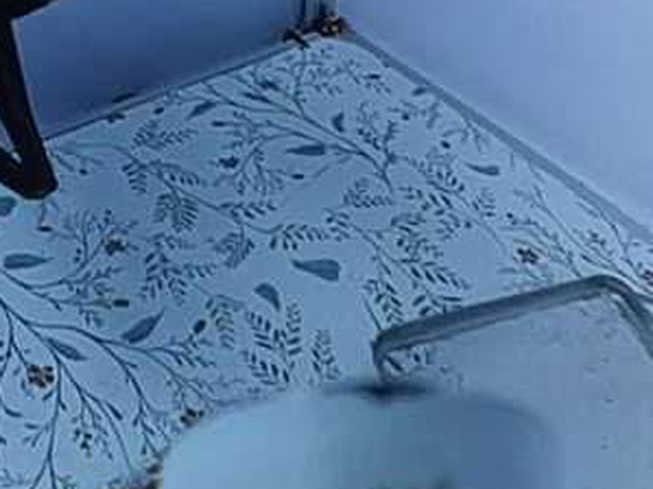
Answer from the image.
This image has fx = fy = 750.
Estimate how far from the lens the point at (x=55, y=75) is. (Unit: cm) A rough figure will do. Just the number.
58
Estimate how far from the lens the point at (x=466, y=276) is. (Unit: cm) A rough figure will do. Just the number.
48
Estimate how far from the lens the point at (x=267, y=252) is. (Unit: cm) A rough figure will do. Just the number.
48
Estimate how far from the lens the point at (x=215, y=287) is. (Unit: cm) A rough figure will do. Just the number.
45
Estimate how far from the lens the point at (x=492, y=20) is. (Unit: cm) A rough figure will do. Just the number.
58
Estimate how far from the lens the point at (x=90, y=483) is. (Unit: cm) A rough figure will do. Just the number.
35
